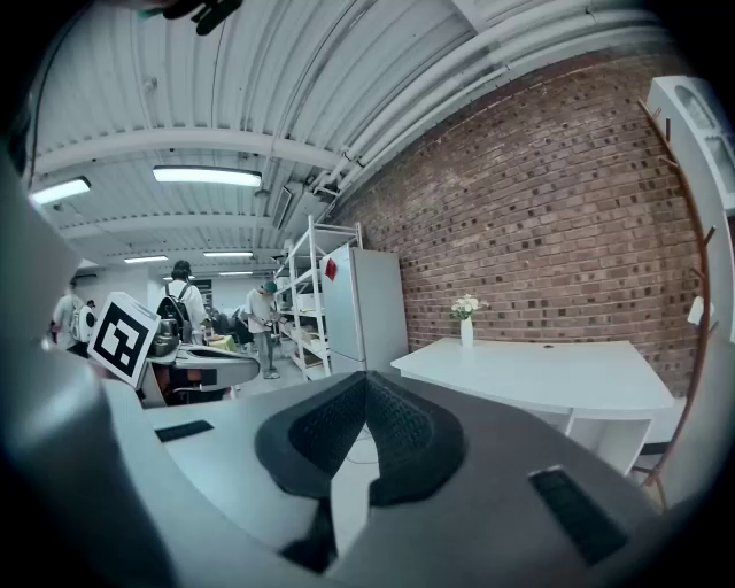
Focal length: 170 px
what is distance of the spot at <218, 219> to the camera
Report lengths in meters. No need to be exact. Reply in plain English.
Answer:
The spot at <218, 219> is at a depth of 2.59 m.
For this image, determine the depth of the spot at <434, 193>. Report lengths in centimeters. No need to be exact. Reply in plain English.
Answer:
The spot at <434, 193> sits 127 cm from the camera.
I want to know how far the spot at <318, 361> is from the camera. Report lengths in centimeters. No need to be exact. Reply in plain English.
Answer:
Seen from the camera, the spot at <318, 361> lies at a depth of 247 cm.
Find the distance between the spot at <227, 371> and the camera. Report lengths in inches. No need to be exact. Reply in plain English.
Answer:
The distance from the camera to the spot at <227, 371> is 6 in.
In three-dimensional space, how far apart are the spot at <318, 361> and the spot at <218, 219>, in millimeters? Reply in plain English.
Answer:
Going straight from the spot at <318, 361> to the spot at <218, 219> covers 3208 mm.
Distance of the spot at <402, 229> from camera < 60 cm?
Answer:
No.
